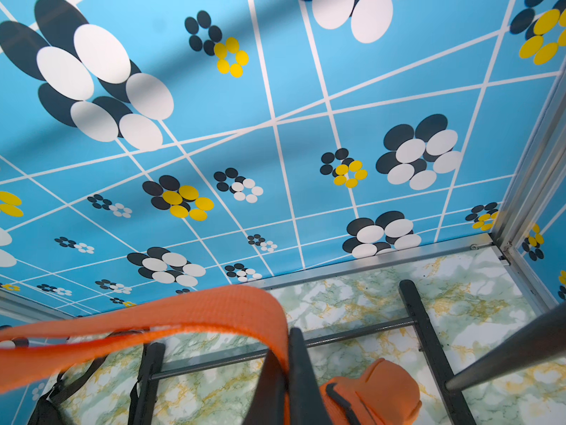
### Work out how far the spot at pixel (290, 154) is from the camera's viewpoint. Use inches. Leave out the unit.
14.2

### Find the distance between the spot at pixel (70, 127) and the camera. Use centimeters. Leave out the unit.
31.2

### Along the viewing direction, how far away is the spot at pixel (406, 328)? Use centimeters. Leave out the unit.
43.5

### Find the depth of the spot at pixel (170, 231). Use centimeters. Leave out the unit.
47.7

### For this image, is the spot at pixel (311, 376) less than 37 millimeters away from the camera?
no

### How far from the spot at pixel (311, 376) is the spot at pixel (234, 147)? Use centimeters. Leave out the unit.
31.8

